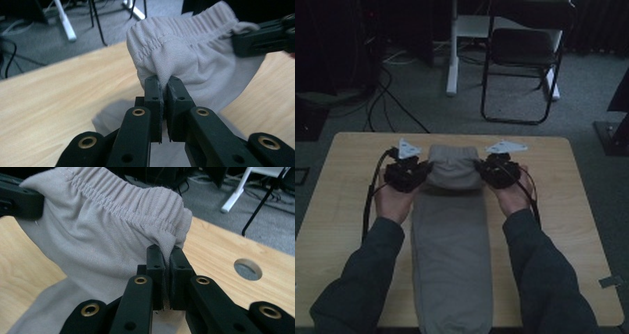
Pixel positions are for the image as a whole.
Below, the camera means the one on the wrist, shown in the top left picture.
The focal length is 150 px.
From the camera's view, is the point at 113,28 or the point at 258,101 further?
the point at 113,28

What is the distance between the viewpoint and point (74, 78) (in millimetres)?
324

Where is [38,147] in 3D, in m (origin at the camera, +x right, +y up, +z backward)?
(-0.169, -0.101, -0.234)

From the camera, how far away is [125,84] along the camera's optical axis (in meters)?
0.318

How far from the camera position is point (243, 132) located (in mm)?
261

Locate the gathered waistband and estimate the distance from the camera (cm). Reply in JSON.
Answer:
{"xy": [181, 31], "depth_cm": 13.5}

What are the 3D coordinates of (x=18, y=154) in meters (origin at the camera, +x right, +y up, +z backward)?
(-0.195, -0.108, -0.227)

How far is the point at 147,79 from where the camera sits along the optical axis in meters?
0.100

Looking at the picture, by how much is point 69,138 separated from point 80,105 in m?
0.063

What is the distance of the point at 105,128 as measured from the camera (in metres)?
0.257

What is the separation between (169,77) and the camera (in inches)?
4.02

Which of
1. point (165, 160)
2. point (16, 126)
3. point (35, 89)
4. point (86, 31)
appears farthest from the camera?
point (86, 31)

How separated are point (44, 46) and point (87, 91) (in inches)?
56.38

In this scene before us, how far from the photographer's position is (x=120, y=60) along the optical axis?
363 mm

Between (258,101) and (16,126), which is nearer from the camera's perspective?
(16,126)

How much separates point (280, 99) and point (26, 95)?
513mm

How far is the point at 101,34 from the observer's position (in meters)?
1.263

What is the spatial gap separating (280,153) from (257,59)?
128 mm
